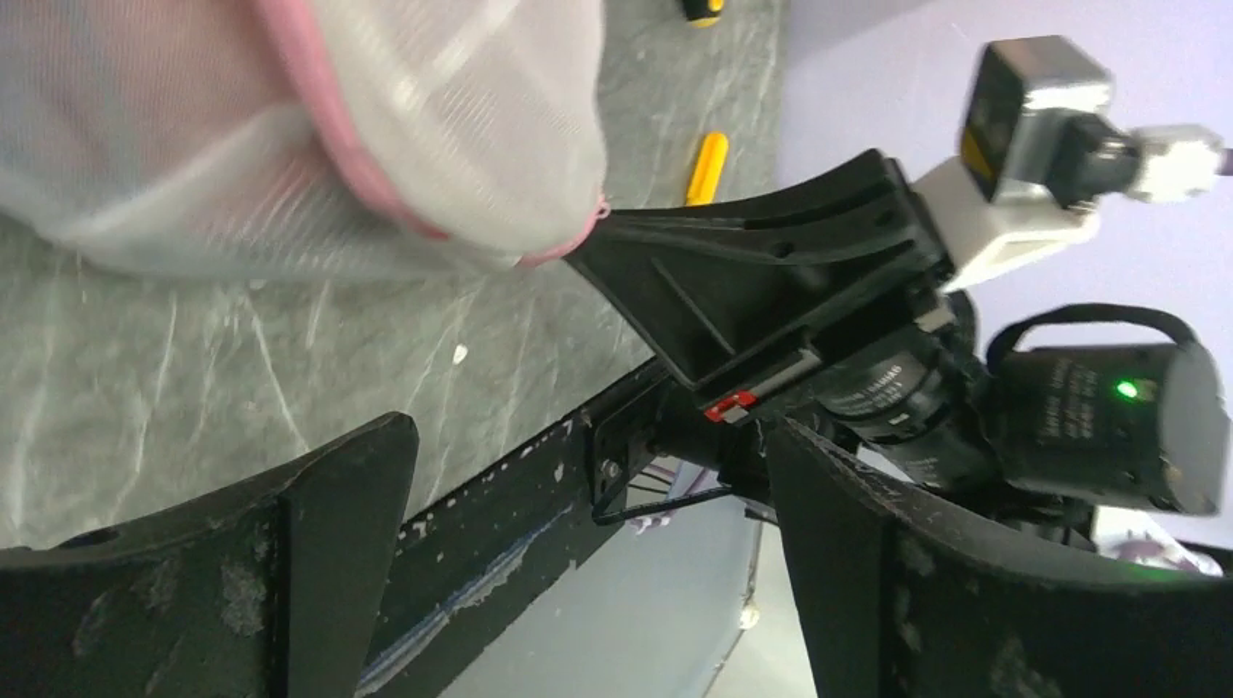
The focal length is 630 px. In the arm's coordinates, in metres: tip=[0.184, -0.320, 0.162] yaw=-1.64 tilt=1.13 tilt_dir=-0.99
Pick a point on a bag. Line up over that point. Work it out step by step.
Bag: at (425, 159)
Spot straight below the gripper: (245, 335)
Gap right in the image: about -0.025 m (measured in the arm's xy plane; from this camera angle, the point appears right of the landing spot)
Gap up in the image: about 0.060 m
Image right, in the arm's axes = (cos(yaw), sin(yaw)) = (cos(-1.64), sin(-1.64)) = (-0.069, -0.998)
Image up, in the arm's axes = (-sin(yaw), cos(yaw)) = (0.998, -0.069)
Move = gap right * image right + gap up * image up = -0.025 * (-0.069, -0.998) + 0.060 * (0.998, -0.069) = (0.062, 0.021) m
New position = tip + move = (0.184, -0.320) + (0.062, 0.021) = (0.246, -0.299) m
Length of the move = sqrt(0.062^2 + 0.021^2) = 0.065 m
Lined up already (within 0.02 m)? 0.065 >= 0.02, so no
